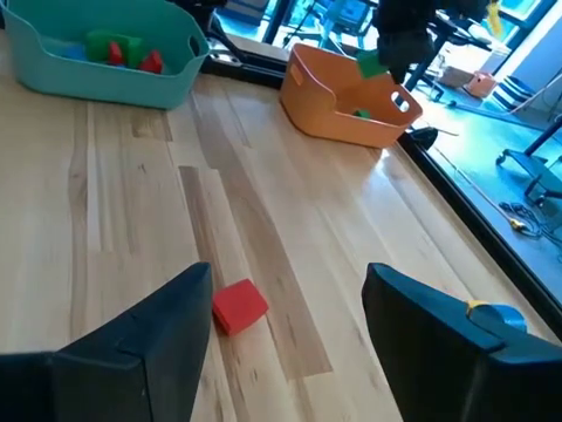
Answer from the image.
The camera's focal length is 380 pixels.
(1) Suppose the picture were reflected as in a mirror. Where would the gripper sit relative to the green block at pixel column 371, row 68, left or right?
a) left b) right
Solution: b
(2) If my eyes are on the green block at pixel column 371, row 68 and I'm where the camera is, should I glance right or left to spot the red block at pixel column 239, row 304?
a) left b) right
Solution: a
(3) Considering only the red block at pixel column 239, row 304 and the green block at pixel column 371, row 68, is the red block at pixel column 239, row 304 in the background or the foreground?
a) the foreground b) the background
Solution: a
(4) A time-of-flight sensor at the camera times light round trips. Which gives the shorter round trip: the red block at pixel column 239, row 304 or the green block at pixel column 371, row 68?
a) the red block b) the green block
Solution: a
